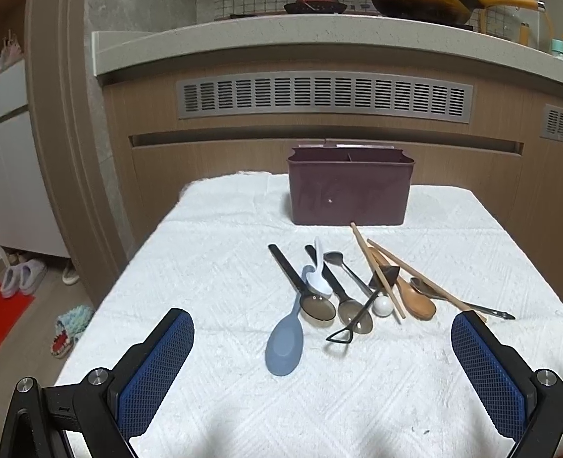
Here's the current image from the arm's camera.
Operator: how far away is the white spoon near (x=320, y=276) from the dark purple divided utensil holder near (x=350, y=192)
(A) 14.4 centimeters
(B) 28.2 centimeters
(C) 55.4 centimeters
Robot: (A) 14.4 centimeters
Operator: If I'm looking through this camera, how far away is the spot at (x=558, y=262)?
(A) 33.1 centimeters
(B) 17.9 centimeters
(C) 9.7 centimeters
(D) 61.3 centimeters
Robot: (D) 61.3 centimeters
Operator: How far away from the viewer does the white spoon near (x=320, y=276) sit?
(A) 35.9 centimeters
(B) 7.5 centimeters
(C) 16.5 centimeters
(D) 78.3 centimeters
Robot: (A) 35.9 centimeters
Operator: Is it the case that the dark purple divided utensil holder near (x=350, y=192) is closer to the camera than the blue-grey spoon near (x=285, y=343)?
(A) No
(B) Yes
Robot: (A) No
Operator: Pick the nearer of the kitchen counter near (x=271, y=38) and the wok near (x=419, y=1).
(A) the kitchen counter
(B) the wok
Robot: (A) the kitchen counter
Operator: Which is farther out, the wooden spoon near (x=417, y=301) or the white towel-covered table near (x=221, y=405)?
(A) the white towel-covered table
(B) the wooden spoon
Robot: (B) the wooden spoon
